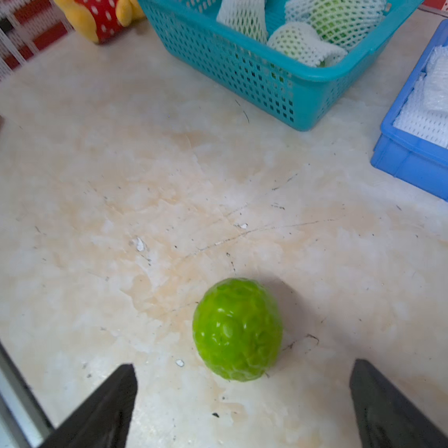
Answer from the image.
Q: The custard apple located at column 238, row 328 sideways from the fingers: how far? Report lengths in centimetres.
A: Left: 0.1 centimetres.
Q: Tool tip moves 15 centimetres along its heading. Still short of the custard apple located at column 238, row 328 afterwards? Yes or no?
A: No.
